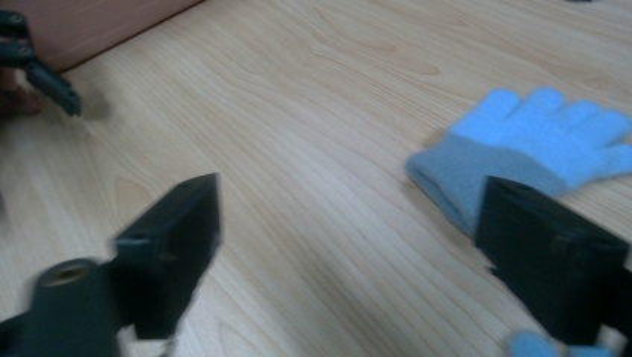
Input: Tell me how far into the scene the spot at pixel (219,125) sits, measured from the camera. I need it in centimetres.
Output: 23.9 centimetres
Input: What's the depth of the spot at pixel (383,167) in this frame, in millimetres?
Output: 204 millimetres
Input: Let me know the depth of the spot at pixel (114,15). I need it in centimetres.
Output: 28.9 centimetres
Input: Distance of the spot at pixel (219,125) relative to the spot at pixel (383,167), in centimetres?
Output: 12.3 centimetres
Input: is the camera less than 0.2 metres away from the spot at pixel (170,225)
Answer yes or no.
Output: yes
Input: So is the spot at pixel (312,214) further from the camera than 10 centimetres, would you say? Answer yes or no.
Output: yes
